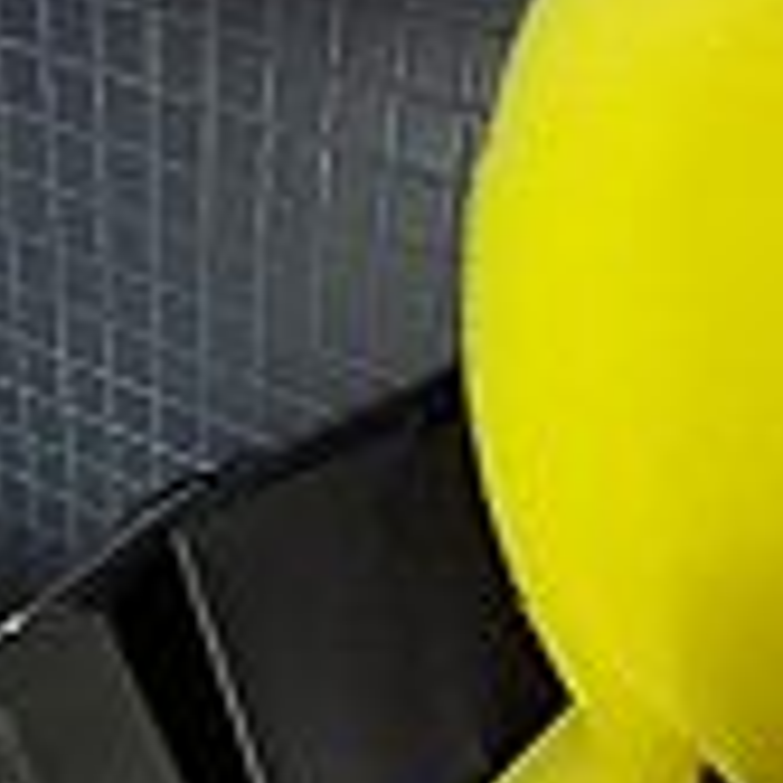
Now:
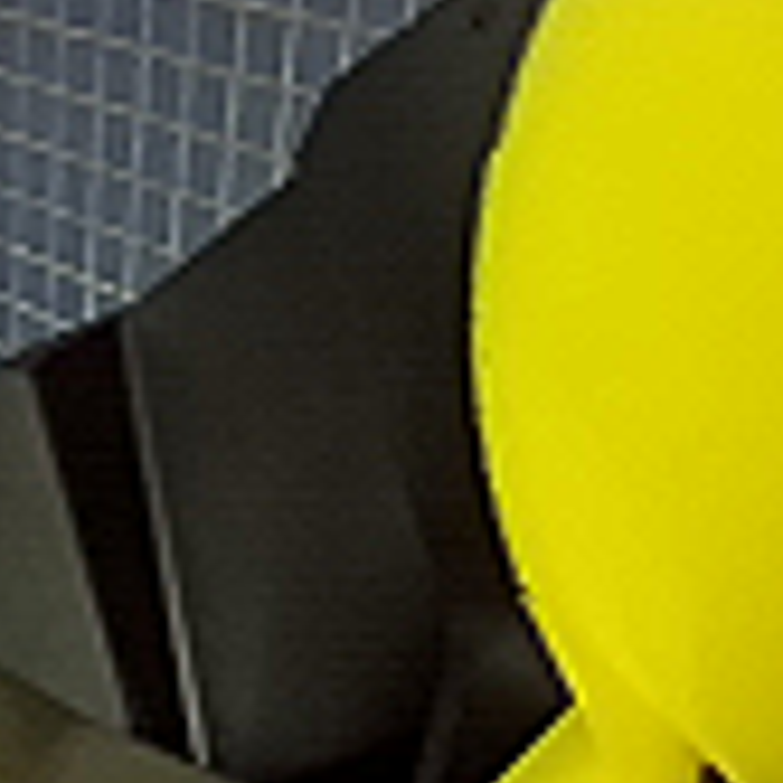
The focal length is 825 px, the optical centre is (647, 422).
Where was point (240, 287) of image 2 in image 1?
[294, 543]
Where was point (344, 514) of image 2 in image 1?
[421, 756]
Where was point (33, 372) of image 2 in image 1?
[103, 619]
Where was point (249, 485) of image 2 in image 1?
[325, 714]
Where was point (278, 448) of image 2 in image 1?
[350, 691]
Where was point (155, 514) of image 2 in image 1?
[230, 719]
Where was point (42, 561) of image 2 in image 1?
[137, 775]
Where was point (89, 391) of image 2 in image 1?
[154, 620]
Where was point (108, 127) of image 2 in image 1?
[62, 217]
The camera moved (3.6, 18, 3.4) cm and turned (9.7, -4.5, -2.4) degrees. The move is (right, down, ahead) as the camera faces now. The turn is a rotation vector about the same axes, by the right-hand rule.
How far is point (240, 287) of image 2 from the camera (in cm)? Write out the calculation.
Same point in image 1: (294, 543)
Lens distortion: small
Without the rotation = (294, 543) rotated by (-9.7, 4.5, 2.4) degrees = (349, 671)
Shift in y = 671 - 287 = 384 px
Pixels from centre = 671 - 422 = 249 px
Depth = (focal length * move down - pixels from centre * move ahead) / shift = (825 * 18 - 249 * 3.4) / 384 = (14850 - 846.6) / 384 = 14003.4 / 384 = 36.5 cm
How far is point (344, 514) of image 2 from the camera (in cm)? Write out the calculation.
Same point in image 1: (421, 756)
Lens distortion: small
Without the rotation = (421, 756) rotated by (-9.7, 4.5, 2.4) degrees = (455, 914)
Shift in y = 914 - 514 = 400 px
Pixels from centre = 914 - 422 = 492 px
Depth = (focal length * move down - pixels from centre * move ahead) / shift = (825 * 18 - 492 * 3.4) / 400 = (14850 - 1672.8) / 400 = 13177.2 / 400 = 32.9 cm
